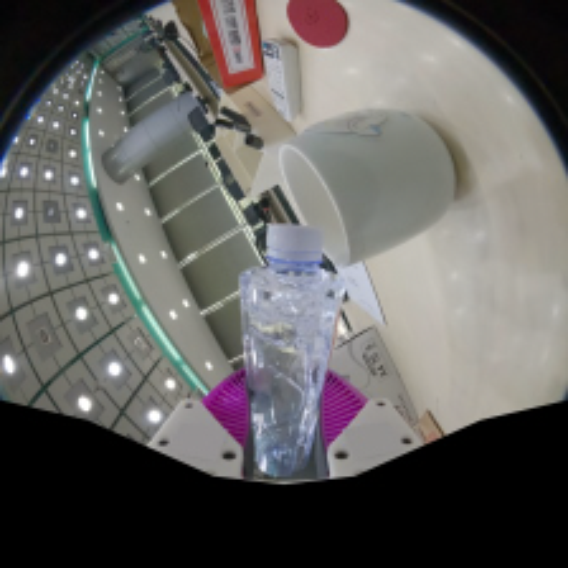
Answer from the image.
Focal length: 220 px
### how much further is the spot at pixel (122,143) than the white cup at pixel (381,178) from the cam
2.71 metres

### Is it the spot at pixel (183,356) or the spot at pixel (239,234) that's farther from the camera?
The spot at pixel (239,234)

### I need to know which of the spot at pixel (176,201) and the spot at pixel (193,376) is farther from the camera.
The spot at pixel (176,201)

